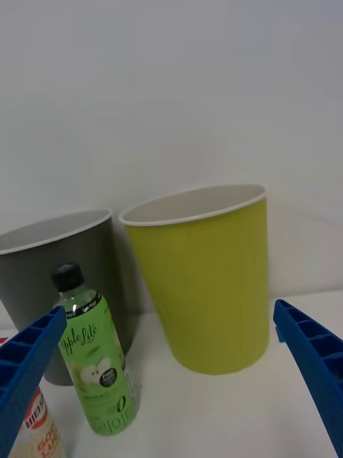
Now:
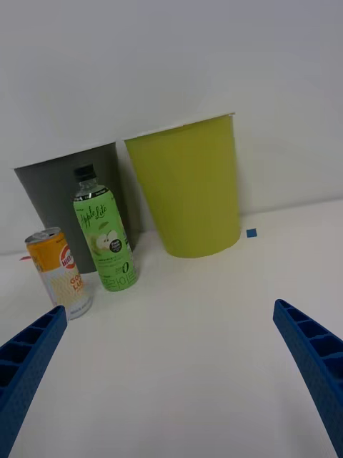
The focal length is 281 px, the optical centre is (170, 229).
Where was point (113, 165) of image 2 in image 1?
[108, 247]
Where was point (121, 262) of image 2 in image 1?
[116, 398]
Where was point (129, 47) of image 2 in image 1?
[133, 102]
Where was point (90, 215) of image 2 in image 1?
[73, 340]
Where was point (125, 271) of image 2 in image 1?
[120, 409]
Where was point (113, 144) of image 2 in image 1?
[109, 220]
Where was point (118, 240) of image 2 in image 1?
[113, 369]
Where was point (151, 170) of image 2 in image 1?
[160, 267]
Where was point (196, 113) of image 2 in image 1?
[213, 180]
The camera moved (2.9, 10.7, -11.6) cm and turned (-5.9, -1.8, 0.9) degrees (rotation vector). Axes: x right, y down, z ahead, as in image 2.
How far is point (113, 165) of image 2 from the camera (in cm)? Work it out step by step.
In image 1: (108, 247)
Lens distortion: small
Without the rotation = (108, 247) rotated by (5.9, 1.8, -0.9) degrees = (117, 219)
Parallax in y = 219 - 165 = 54 px
Pixels from centre = 219 - 229 = -10 px
Depth = (focal length * move down - pixels from centre * move ahead) / parallax = (281 * 10.7 - (-10) * (-11.6)) / 54 = (3006.7 - 116) / 54 = 2890.7 / 54 = 53.5 cm
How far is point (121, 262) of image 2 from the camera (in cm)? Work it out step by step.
In image 1: (116, 398)
Lens distortion: small
Without the rotation = (116, 398) rotated by (5.9, 1.8, -0.9) degrees = (130, 361)
Parallax in y = 361 - 262 = 99 px
Pixels from centre = 361 - 229 = 132 px
Depth = (focal length * move down - pixels from centre * move ahead) / parallax = (281 * 10.7 - 132 * (-11.6)) / 99 = (3006.7 - (-1531.2)) / 99 = 4537.9 / 99 = 45.8 cm
